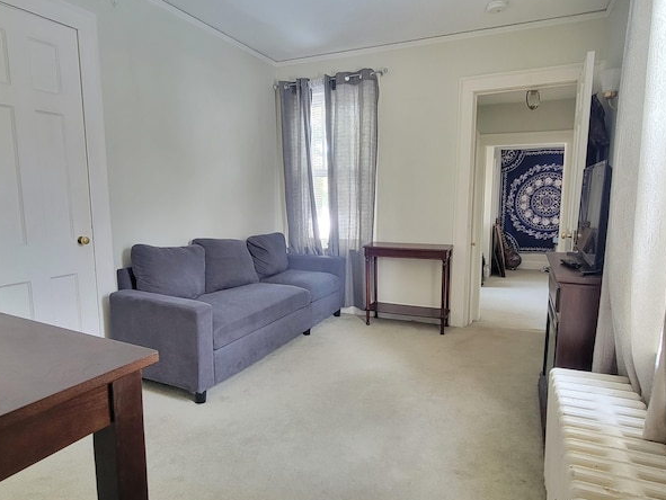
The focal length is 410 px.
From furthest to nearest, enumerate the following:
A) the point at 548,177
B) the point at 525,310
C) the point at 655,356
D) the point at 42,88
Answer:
the point at 548,177, the point at 525,310, the point at 42,88, the point at 655,356

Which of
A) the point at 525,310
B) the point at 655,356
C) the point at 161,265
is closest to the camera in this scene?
the point at 655,356

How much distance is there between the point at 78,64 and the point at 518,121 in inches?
192

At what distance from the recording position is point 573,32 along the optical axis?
10.7ft

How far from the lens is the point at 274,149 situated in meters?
4.35

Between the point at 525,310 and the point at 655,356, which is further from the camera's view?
the point at 525,310

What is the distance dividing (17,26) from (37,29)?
10 centimetres

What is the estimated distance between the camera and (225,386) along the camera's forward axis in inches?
105

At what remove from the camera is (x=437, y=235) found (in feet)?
12.6

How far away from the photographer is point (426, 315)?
148 inches

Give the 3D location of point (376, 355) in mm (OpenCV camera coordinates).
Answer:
(339, 814, 3187)

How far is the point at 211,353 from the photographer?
2.44 metres

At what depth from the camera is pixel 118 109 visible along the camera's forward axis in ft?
8.93

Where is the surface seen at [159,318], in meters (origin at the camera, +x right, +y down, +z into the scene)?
(-1.04, 0.41, 2.47)

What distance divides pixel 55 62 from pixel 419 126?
280cm

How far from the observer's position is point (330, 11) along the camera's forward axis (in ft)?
10.2

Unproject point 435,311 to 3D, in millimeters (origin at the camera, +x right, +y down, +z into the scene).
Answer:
(957, 573, 3854)

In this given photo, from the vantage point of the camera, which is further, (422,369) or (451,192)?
(451,192)

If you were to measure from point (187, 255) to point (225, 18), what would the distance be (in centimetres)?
188

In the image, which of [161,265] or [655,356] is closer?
[655,356]

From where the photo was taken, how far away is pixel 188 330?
2.36 meters

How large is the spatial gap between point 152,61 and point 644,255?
10.2 feet

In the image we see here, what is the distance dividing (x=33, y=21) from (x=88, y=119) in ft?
1.80
